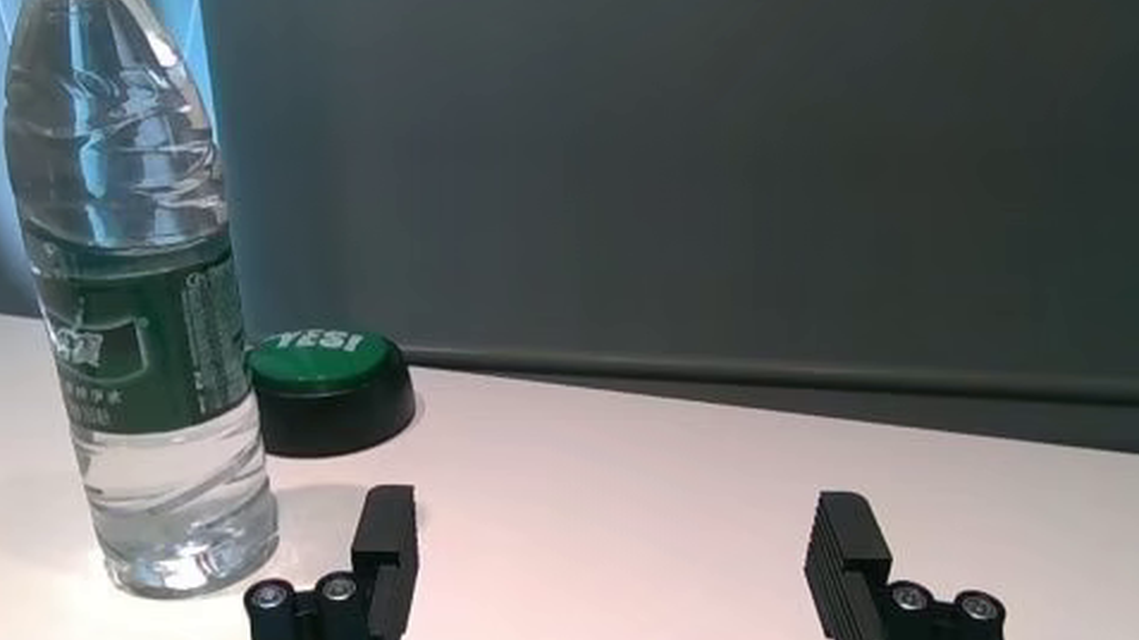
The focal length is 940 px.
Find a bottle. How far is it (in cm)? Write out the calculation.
Pixel: (113, 168)
Edge pixels: (29, 254), (225, 209)
Apparent span = sqrt((225 - 29)^2 + (254 - 209)^2) = 201 px
Real span ≈ 5.6 cm
Depth = focal length * real span / apparent span = 940 * 5.6 / 201 = 26.2 cm
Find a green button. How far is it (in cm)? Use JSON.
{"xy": [304, 359], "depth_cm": 42.6}
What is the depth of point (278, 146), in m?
0.97
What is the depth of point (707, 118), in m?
0.89
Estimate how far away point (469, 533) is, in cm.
36.6
